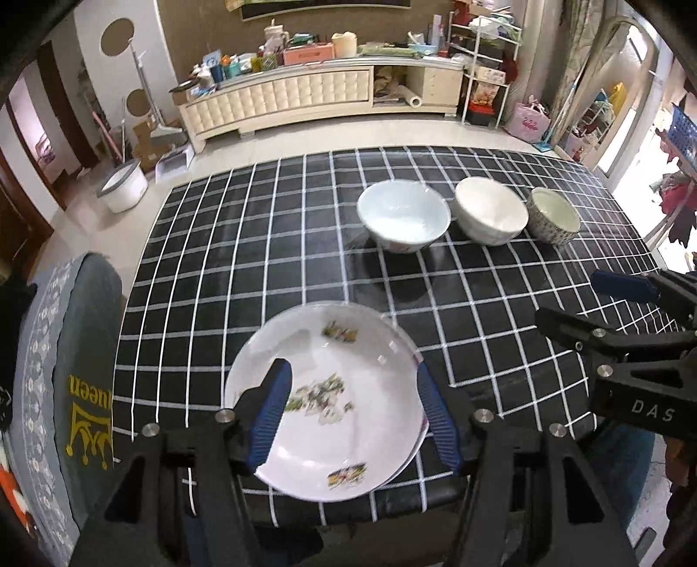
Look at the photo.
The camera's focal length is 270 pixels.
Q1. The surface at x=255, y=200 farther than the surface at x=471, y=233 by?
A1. approx. 8.0 centimetres

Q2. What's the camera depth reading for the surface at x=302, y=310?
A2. approx. 25.4 centimetres

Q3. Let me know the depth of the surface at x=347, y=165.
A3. approx. 44.6 centimetres

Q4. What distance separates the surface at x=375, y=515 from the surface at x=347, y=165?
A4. approx. 51.5 centimetres

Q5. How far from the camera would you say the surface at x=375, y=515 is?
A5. approx. 19.3 centimetres

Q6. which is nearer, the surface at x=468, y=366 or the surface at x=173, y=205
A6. the surface at x=468, y=366

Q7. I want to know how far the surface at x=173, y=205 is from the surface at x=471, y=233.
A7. approx. 53.2 centimetres

